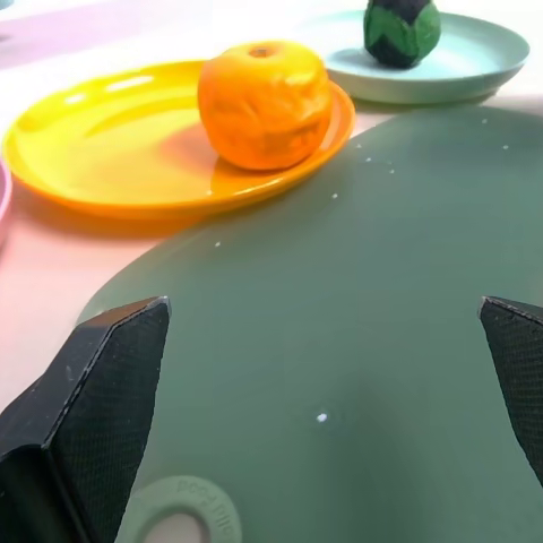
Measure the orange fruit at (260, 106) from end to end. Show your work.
Actual size ≈ 6.8 cm
Edge pixels: (199, 112), (332, 99)
Size in pixels = √((332 - 199)² + (112 - 99)²) = 134 px
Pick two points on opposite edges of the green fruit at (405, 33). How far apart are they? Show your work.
Actual size ≈ 5.8 cm
Edge pixels: (364, 33), (440, 33)
Size in pixels = 440 - 364 = 76 px
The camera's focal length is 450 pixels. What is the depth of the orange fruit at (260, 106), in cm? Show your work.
Distance from the camera = focal length × actual size / size in pixels = 450 × 6.8 / 134 = 22.8 cm
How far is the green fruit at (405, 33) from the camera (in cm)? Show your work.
Distance from the camera = focal length × actual size / size in pixels = 450 × 5.8 / 76 = 34.3 cm
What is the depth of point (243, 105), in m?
0.211
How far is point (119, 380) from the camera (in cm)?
7.3
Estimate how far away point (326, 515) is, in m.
0.115
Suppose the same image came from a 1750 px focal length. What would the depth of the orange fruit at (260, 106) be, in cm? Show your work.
Distance from the camera = focal length × actual size / size in pixels = 1750 × 6.8 / 134 = 88.8 cm
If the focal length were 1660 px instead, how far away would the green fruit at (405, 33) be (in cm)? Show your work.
Distance from the camera = focal length × actual size / size in pixels = 1660 × 5.8 / 76 = 126.7 cm
